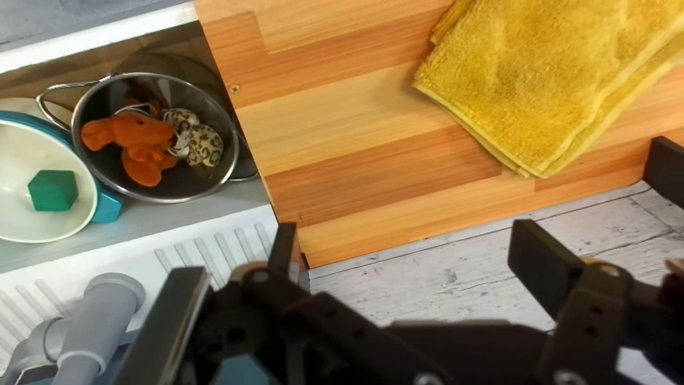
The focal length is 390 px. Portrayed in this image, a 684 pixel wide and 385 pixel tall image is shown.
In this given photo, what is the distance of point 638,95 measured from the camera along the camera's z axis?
0.298 m

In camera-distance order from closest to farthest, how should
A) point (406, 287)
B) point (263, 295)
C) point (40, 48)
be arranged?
1. point (263, 295)
2. point (40, 48)
3. point (406, 287)

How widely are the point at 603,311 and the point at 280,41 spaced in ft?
0.792

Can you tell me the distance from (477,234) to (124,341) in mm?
346

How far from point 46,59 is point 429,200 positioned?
305mm

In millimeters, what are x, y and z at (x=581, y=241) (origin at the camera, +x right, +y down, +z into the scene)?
(204, 42, 334)

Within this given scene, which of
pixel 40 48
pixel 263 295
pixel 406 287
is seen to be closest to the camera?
pixel 263 295

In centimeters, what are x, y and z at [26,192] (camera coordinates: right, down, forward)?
(-30.2, 0.0, 37.6)

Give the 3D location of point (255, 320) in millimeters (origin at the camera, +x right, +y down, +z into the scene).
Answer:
(-22, 33, 101)

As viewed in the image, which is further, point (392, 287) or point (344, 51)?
point (392, 287)

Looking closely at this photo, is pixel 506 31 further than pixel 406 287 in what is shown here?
No

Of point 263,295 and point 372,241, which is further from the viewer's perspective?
point 372,241

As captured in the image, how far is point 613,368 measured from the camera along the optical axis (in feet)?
0.230

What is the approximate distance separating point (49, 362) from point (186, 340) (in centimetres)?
29.4

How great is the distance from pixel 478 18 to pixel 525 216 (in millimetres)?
191

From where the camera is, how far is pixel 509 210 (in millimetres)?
363

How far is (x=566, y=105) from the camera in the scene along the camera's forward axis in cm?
29.7

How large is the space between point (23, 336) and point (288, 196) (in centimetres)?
29.2

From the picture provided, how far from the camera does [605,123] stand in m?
0.310

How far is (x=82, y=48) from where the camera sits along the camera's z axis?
26.5 centimetres

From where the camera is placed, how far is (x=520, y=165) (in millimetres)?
323

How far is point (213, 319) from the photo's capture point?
0.100m

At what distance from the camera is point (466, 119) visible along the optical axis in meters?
0.297
